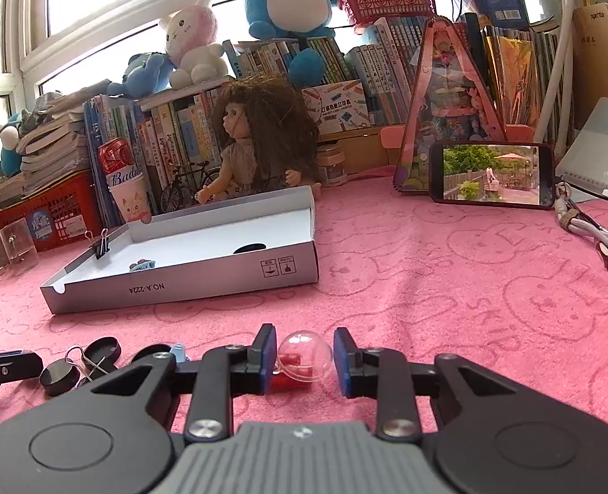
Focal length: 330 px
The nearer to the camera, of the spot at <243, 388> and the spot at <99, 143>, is the spot at <243, 388>.
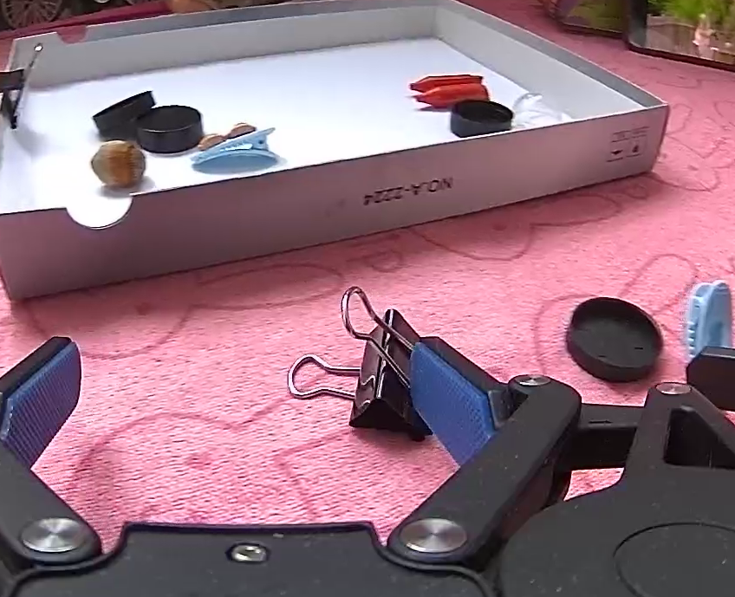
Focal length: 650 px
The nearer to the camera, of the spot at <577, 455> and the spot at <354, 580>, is the spot at <354, 580>.
